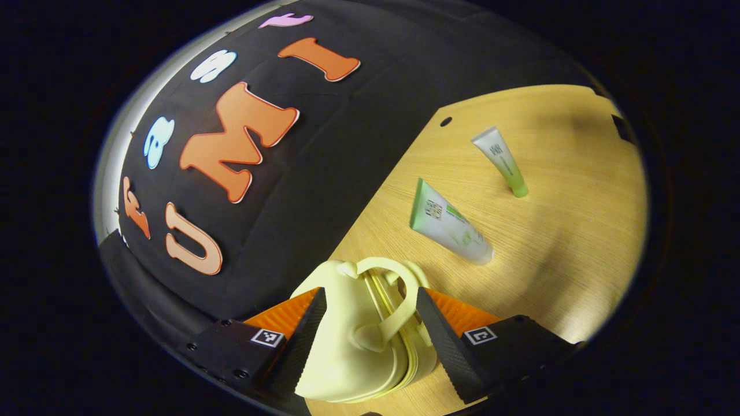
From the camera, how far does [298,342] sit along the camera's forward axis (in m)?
0.07

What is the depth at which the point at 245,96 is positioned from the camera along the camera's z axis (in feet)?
1.32

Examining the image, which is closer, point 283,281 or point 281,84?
point 281,84

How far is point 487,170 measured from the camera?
0.994ft

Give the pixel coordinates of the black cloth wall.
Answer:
(359, 144)

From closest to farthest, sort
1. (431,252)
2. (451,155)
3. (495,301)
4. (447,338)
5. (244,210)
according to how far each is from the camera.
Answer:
(447,338) < (495,301) < (431,252) < (451,155) < (244,210)

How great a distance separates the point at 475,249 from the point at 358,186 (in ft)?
1.80

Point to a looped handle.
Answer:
(398,300)

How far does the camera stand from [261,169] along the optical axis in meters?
0.53

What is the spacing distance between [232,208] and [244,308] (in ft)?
1.93

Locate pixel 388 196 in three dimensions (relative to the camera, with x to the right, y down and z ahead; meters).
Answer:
(0.062, -0.060, 0.601)

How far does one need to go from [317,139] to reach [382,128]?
0.25 meters

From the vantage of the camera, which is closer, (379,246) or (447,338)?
(447,338)

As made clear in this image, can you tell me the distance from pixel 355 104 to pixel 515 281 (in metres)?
0.72

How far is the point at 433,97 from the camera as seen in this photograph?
0.57 meters

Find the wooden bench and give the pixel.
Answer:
[554, 242]

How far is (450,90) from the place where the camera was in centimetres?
52.6

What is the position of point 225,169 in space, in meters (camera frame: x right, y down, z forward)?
(-0.492, -0.165, 0.474)

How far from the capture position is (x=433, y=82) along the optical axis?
51.1 cm

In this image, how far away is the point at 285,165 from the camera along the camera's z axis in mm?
563
